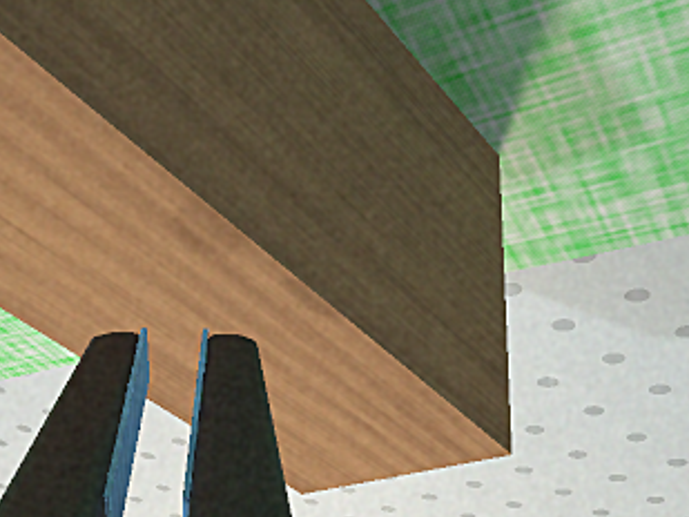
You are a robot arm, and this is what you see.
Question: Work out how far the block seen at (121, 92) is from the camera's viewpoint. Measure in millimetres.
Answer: 95 millimetres.

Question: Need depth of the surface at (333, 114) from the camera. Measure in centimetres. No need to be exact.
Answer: 13 centimetres.

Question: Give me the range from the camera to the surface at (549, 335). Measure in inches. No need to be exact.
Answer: 9 inches.

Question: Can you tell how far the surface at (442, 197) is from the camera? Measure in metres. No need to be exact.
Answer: 0.15 metres.

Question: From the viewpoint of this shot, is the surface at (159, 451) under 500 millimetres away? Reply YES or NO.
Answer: YES.

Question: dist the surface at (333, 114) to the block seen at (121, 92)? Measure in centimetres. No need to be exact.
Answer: 4 centimetres.

